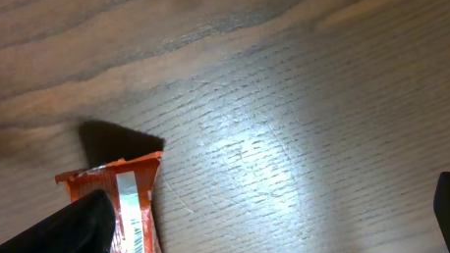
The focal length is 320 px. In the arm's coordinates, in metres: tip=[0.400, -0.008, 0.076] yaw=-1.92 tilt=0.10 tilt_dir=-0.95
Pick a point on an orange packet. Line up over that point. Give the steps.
Orange packet: pixel (124, 177)
Going straight down, the gripper lands at: (256, 101)
Error right in the picture ≈ -0.072 m
Error up in the picture ≈ -0.037 m
Picture right, in the arm's axes = (cos(yaw), sin(yaw)) = (cos(-1.92), sin(-1.92)) = (-0.342, -0.940)
Picture up, in the arm's axes = (-sin(yaw), cos(yaw)) = (0.940, -0.342)
Move = error right * picture right + error up * picture up = -0.072 * (-0.342, -0.940) + (-0.037) * (0.940, -0.342) = (-0.010, 0.080) m
New position = tip + move = (0.400, -0.008) + (-0.010, 0.080) = (0.390, 0.072) m
Length of the move = sqrt((-0.010)^2 + 0.080^2) = 0.081 m
Already lined up (within 0.02 m)? 0.081 >= 0.02, so no
